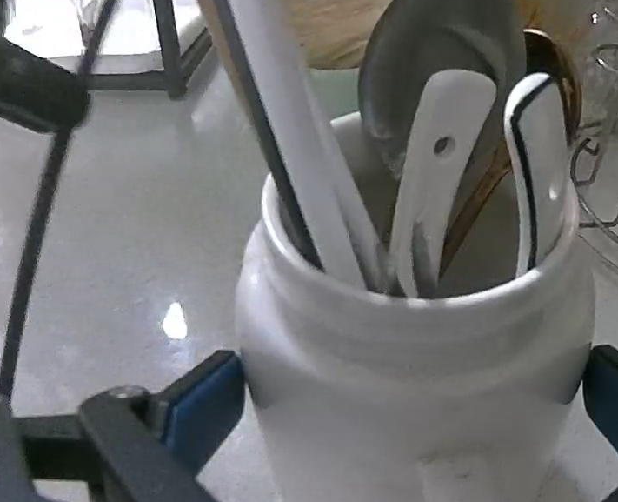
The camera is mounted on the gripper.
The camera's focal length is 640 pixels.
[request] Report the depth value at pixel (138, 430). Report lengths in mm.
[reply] About 80 millimeters from the camera.
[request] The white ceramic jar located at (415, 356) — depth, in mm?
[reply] The depth is 99 millimeters.
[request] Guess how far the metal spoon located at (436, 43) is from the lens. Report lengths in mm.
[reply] 91 millimeters from the camera.
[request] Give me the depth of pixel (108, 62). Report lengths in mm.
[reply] Close to 417 millimeters.
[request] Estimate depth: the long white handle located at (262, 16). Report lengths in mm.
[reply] Close to 88 millimeters.
